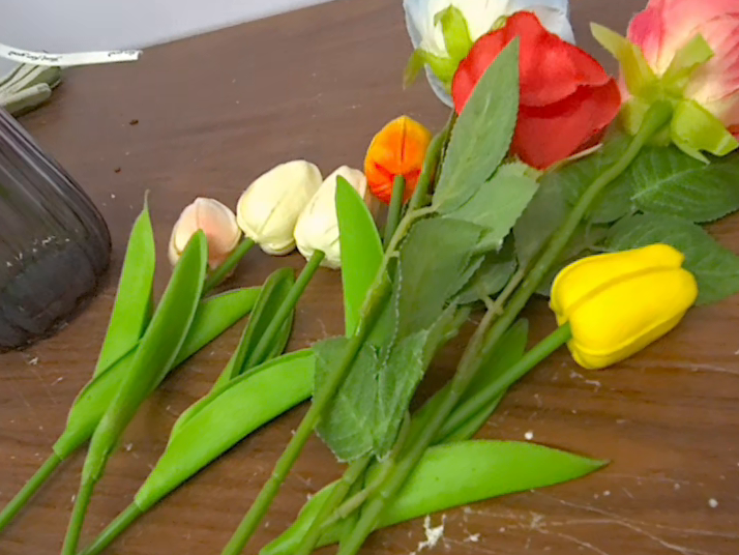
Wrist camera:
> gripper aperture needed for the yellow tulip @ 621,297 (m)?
0.041
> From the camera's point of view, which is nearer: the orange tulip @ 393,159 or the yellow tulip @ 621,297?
yellow tulip
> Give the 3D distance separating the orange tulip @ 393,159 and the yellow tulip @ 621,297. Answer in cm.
13.0
